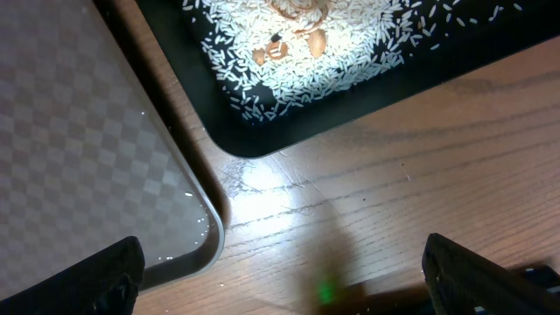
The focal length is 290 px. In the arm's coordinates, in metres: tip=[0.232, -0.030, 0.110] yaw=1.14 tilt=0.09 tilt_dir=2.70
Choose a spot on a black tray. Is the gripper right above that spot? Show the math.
Black tray: pixel (477, 45)
Spot straight below the gripper: (277, 147)
Offset right in the picture ≈ 0.123 m
Offset up in the picture ≈ 0.073 m
Picture right, in the arm's axes = (cos(yaw), sin(yaw)) = (cos(1.14), sin(1.14)) = (0.418, 0.909)
Picture up, in the arm's axes = (-sin(yaw), cos(yaw)) = (-0.909, 0.418)
Move = offset right × picture right + offset up × picture up = 0.123 × (0.418, 0.909) + 0.073 × (-0.909, 0.418) = (-0.015, 0.142) m
Goal = tip + move = (0.232, -0.030) + (-0.015, 0.142) = (0.217, 0.112) m
Length of the move = √((-0.015)² + 0.142²) = 0.143 m
Lined up (within 0.02 m)? 0.143 ≥ 0.02, so no
